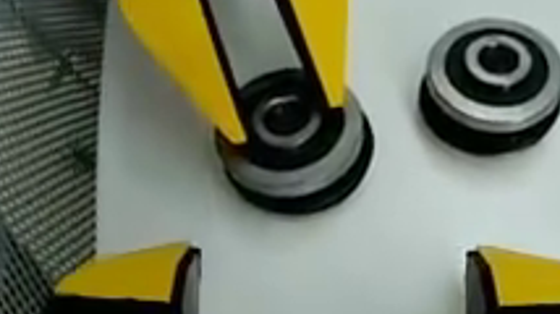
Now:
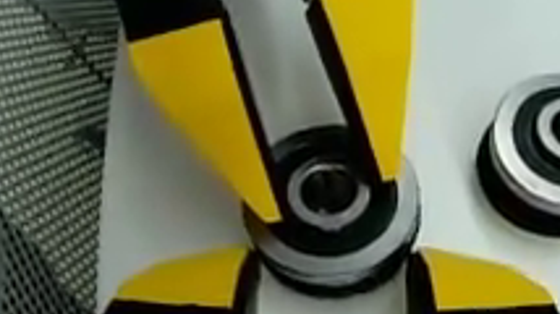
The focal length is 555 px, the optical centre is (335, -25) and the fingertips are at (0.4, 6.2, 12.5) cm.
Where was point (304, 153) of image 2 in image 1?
[266, 91]
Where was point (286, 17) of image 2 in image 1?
out of view
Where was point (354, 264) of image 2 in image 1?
[310, 178]
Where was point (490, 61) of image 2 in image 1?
[428, 13]
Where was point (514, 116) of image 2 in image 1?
[446, 52]
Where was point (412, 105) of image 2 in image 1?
[352, 41]
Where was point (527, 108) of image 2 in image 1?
[457, 45]
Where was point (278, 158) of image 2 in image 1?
[244, 95]
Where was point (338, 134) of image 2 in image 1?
[295, 77]
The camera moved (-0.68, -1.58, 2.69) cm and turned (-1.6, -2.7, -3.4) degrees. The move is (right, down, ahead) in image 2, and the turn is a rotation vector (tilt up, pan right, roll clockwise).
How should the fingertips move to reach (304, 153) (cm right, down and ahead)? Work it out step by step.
In image 1: (266, 91)
Lens distortion: small
With the camera's turn undone = (266, 91) rotated by (1.6, 2.7, 3.4) degrees = (286, 71)
Parallax in y = 71 - 153 = -82 px
Pixels from centre = 71 - (-25) = 96 px
Depth = (focal length × move down - pixels from centre × move ahead) / parallax = (555 × (-1.58) - 96 × 2.69) / (-82) = (-876.9 - 258.24) / (-82) = -1135.14 / (-82) = 13.8 cm
Right of the camera = (x - centre x) × depth / focal length = (304 - 335) × 13.8 / 555 = -0.8 cm
Down from the camera = (y - centre y) × depth / focal length = (153 - (-25)) × 13.8 / 555 = 4.4 cm
Offset = (right, down, depth) - fingertips = (-0.8, 4.4, 13.8) - (0.4, 6.2, 12.5) = (-1.2, -1.8, 1.3) cm
If I closed now, would that point be between the fingertips? maybe
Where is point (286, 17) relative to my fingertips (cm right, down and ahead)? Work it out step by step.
In image 1: out of view, so can't triangulate
Depth by eye ≈ 19.6 cm
Right of the camera = (x - centre x) × depth / focal length = (286 - 335) × 19.6 / 555 = -1.7 cm
Down from the camera = (y - centre y) × depth / focal length = (17 - (-25)) × 19.6 / 555 = 1.5 cm
Offset = (right, down, depth) - fingertips = (-1.7, 1.5, 19.6) - (0.4, 6.2, 12.5) = (-2.1, -4.7, 7.1) cm
If I closed now, would that point be between the fingertips? no
